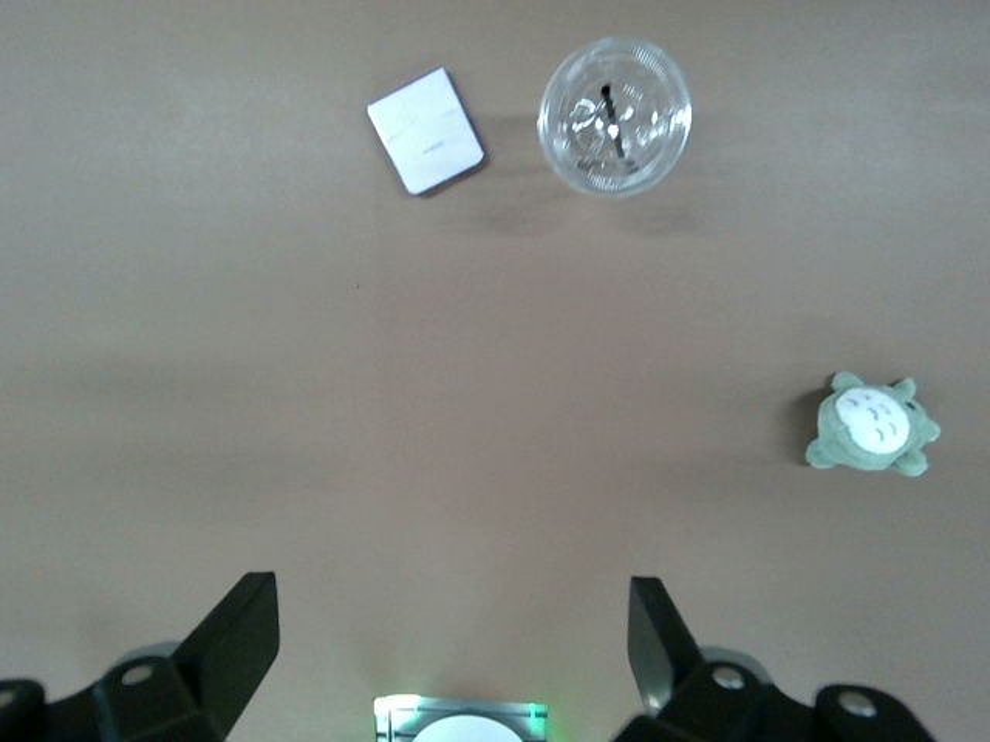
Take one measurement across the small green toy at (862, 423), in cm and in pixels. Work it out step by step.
True size ≈ 11.3 cm
Opposite edges: (818, 418), (939, 432)
Size in the image = √((939 − 818)² + (432 − 418)²) = 122 px
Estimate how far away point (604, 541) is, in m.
0.62
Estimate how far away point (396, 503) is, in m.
0.62
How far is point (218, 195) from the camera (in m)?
0.55
